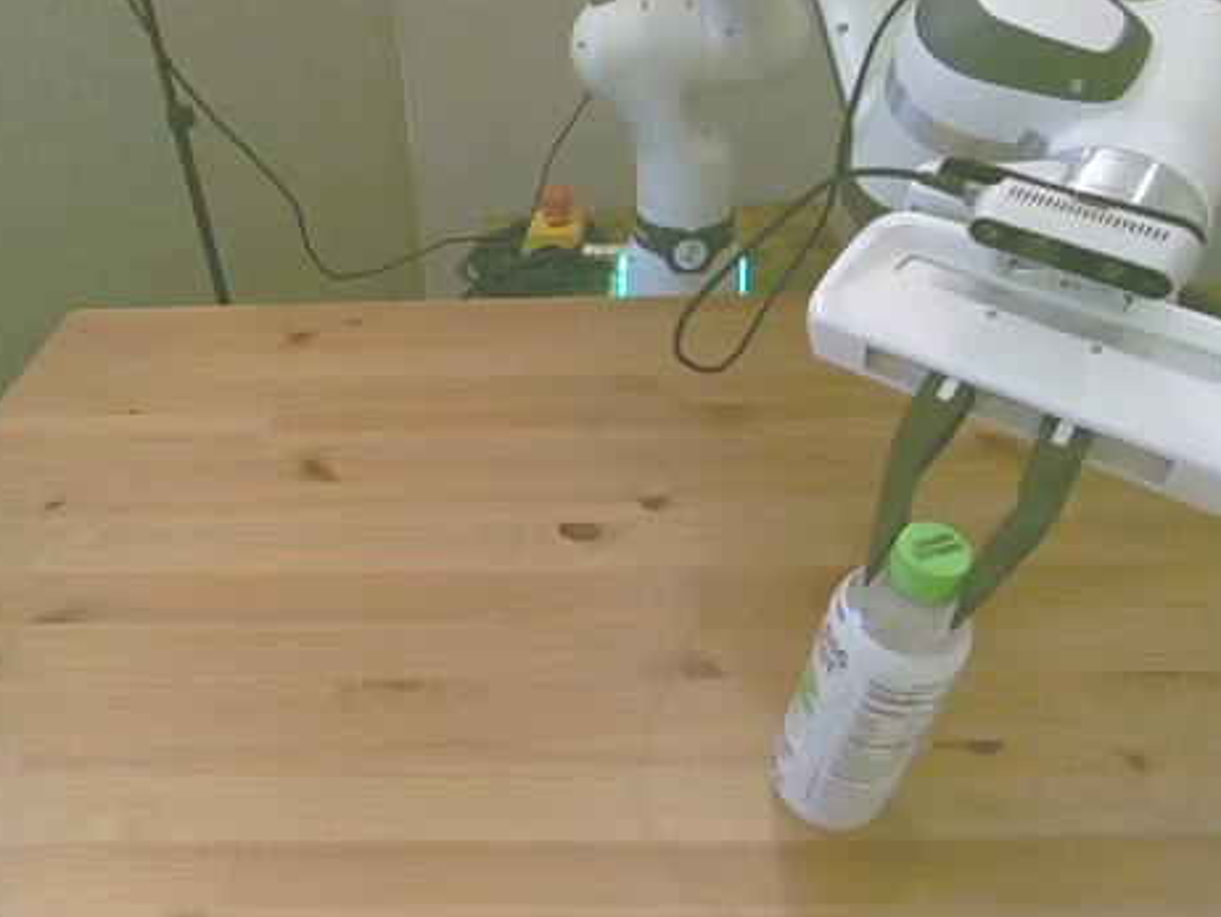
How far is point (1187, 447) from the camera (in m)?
0.410
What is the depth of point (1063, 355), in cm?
44.5
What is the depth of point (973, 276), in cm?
48.2
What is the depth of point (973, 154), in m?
0.525
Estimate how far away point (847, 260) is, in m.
0.497
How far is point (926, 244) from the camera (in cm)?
49.2
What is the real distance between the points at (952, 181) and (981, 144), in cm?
3.9
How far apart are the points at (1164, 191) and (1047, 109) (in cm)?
6.5
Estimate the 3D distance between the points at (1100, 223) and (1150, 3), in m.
0.152
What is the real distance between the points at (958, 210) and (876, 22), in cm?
21.9
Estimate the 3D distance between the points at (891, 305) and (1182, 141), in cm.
14.9
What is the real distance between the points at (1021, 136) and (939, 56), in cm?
5.6
